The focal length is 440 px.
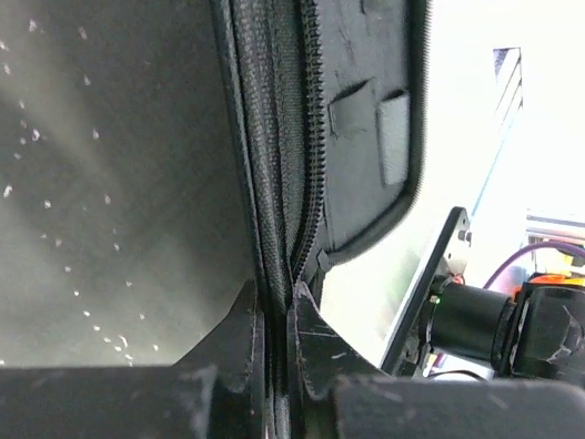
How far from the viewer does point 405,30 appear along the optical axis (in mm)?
245

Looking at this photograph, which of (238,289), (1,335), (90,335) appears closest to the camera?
(1,335)

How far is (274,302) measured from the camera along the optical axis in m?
0.12

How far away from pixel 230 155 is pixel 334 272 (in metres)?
0.12

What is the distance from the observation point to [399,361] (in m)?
0.34

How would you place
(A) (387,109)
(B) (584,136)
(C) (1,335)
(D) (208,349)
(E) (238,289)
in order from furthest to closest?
(B) (584,136), (A) (387,109), (E) (238,289), (C) (1,335), (D) (208,349)

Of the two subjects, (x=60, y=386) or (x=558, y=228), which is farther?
(x=558, y=228)

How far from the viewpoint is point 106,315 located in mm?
144

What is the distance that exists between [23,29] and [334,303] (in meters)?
0.21

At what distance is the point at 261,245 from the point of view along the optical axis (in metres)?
0.12

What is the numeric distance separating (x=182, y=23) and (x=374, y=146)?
0.450ft

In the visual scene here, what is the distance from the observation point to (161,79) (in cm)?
13.9

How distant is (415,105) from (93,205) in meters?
0.20

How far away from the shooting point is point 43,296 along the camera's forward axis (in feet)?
0.41

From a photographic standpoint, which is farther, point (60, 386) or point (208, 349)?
point (208, 349)

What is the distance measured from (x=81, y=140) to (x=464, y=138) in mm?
362

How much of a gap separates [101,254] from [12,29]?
0.07 meters

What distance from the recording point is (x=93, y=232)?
133mm

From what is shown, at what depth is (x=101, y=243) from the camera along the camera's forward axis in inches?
5.36

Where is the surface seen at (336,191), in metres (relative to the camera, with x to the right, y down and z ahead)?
(0.023, -0.015, 0.232)

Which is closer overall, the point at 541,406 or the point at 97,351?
the point at 541,406

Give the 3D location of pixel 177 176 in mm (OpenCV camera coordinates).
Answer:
(-40, -15, 150)

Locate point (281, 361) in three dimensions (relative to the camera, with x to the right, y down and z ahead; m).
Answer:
(-0.003, 0.034, 0.102)
